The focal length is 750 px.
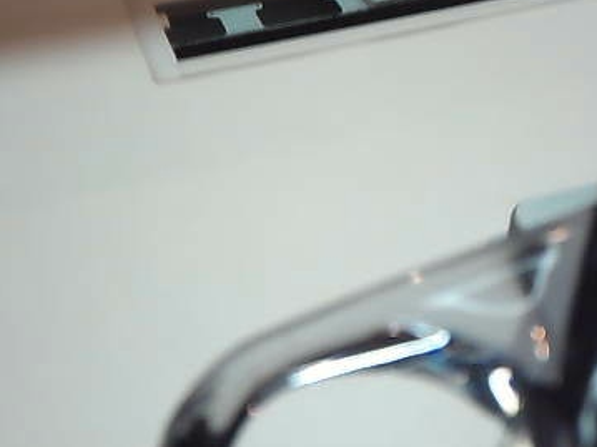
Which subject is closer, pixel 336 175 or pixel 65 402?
pixel 65 402

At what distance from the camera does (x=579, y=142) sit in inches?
12.87

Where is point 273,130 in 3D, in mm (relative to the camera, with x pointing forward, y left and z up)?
(336, 11, 42)

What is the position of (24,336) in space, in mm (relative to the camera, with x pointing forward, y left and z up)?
(259, 93, -38)

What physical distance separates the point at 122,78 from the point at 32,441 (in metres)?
0.19

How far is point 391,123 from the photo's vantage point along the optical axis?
13.29 inches

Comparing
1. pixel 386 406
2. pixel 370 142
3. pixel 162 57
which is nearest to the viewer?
pixel 386 406

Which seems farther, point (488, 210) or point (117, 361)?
point (488, 210)

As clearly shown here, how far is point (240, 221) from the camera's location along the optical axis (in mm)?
296

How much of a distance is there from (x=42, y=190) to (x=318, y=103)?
12.8cm

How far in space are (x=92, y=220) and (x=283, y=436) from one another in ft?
0.40

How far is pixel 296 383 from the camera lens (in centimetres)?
23.7

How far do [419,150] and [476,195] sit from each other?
1.38 inches

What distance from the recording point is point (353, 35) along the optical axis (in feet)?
1.29

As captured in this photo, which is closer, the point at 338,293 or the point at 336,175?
the point at 338,293

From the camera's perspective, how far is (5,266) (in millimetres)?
281

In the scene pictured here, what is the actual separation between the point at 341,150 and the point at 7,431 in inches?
6.71

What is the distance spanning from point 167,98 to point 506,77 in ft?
0.53

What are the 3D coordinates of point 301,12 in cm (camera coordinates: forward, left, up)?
(41.1, -0.2, 11.6)

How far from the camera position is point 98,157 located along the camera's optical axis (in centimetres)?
32.4

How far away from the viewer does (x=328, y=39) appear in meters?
0.39

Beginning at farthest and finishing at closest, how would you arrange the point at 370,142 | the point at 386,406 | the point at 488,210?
1. the point at 370,142
2. the point at 488,210
3. the point at 386,406

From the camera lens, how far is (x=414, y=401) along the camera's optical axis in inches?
9.21
